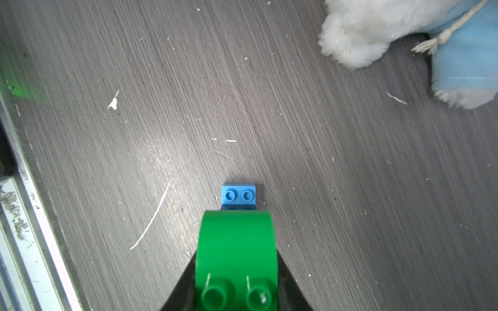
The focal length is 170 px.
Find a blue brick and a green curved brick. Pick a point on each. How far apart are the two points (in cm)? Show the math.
Blue brick: at (237, 193), depth ≈ 16.2 cm
Green curved brick: at (236, 259), depth ≈ 6.8 cm
Gap in the image plane ≈ 0.5 cm
Depth gap = 16.2 - 6.8 = 9.4 cm
Straight-line distance = sqrt(gap in the image plane^2 + depth gap^2) = sqrt(0.5^2 + 9.4^2) = 9.4 cm
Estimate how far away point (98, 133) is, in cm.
18.4
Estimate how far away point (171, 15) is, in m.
0.181
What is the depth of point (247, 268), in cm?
6.7
